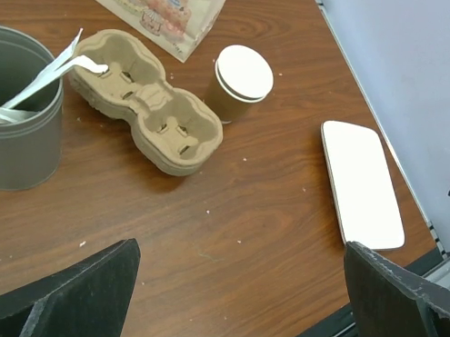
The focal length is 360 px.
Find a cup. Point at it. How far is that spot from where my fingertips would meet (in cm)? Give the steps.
Where the fingertips would meet: at (239, 250), depth ≈ 14.8 cm
Cup: at (242, 82), depth ≈ 50.6 cm
Forward = object depth - fingertip depth = 50.6 - 14.8 = 35.8 cm
Right of the fingertips ≈ -1.6 cm
Down from the fingertips ≈ -18.1 cm
Straight-line distance = √(forward² + right² + down²) = √(35.8² + (-1.6)² + (-18.1)²) = 40.1 cm
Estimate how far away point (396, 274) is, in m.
0.11
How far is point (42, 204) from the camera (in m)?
0.43
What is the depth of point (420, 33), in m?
0.74
